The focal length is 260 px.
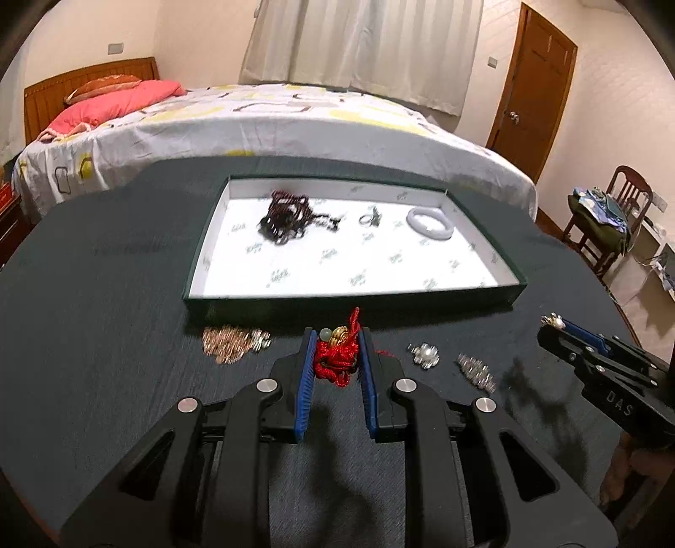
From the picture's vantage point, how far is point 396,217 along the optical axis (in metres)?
0.345

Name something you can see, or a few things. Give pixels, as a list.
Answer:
- red cord bracelet (334, 357)

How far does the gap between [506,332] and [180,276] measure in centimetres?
32.5

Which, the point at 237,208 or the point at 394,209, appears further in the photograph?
the point at 394,209

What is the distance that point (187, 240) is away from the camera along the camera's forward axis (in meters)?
0.250

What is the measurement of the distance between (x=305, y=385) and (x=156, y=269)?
0.217 metres

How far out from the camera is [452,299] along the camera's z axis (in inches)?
8.37

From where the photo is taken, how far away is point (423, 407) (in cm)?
6.4

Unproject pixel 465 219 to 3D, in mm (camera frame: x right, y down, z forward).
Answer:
(183, -76, 337)

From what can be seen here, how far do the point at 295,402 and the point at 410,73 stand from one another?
203.9 cm

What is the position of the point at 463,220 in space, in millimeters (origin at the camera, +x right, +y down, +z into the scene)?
(182, -75, 340)

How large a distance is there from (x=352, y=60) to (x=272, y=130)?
57.26 inches

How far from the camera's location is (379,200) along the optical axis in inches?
14.43

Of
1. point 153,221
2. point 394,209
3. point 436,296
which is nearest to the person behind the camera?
point 436,296

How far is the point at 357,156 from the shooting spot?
21.47 inches

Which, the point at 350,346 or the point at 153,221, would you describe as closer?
the point at 350,346

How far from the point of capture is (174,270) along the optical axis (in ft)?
0.710

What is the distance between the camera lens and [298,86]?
1.428 metres
